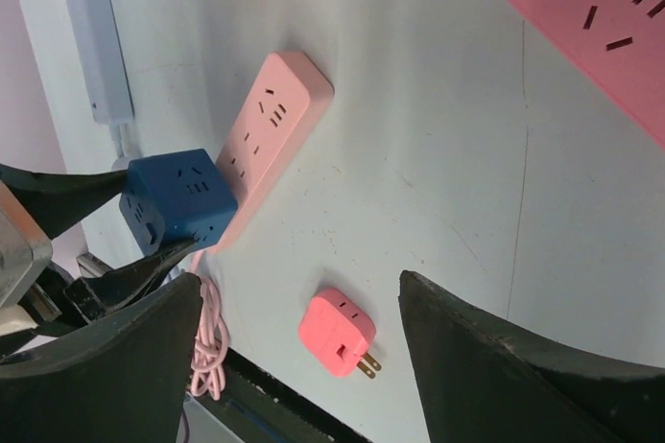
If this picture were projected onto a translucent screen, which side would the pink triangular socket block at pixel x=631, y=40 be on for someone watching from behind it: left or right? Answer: left
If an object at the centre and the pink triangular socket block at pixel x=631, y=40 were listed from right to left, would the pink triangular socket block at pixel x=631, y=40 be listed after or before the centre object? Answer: before
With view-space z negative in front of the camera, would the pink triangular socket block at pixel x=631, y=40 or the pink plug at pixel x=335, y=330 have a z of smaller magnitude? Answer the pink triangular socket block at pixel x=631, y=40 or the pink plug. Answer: the pink triangular socket block
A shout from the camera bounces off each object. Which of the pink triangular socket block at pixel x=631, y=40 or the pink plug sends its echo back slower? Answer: the pink plug
